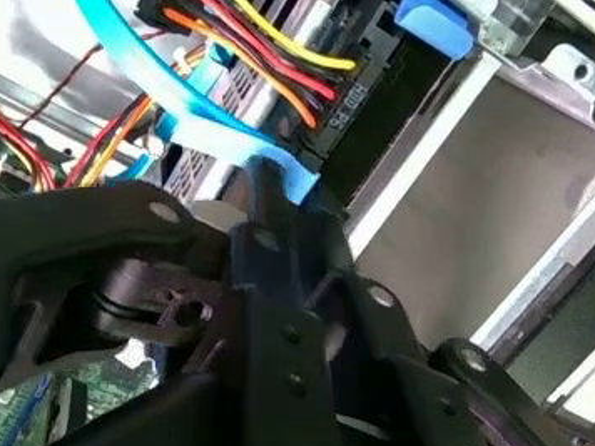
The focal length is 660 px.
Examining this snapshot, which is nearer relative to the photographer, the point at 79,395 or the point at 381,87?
the point at 381,87

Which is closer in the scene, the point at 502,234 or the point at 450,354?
the point at 450,354

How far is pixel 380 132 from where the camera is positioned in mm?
161

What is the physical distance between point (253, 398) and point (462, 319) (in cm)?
15.0

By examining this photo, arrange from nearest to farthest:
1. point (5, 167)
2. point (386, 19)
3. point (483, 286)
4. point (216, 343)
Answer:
point (216, 343), point (386, 19), point (483, 286), point (5, 167)

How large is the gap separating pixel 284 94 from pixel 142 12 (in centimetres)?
3.6

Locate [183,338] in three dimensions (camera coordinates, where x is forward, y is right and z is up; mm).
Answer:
(115, -20, -20)

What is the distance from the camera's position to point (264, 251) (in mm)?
115

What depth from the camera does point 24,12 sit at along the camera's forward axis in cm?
27.1

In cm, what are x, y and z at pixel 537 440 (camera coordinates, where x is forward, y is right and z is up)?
(10.8, 3.8, -3.5)

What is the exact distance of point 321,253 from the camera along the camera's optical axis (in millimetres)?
136

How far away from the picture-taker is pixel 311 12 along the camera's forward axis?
0.151 metres

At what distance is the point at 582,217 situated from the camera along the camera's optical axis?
6.48 inches

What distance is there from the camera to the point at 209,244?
0.379ft

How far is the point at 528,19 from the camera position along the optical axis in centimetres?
15.0

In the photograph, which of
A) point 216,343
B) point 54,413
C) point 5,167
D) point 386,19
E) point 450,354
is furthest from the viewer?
point 54,413

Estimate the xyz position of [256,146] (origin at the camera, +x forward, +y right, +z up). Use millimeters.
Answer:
(153, -10, 18)

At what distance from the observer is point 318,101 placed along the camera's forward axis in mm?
153

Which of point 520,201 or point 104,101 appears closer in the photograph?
point 520,201

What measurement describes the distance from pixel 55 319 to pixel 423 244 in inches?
7.14

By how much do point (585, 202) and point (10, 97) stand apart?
0.771 feet

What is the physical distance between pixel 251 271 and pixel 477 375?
44mm

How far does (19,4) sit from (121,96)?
0.056 metres
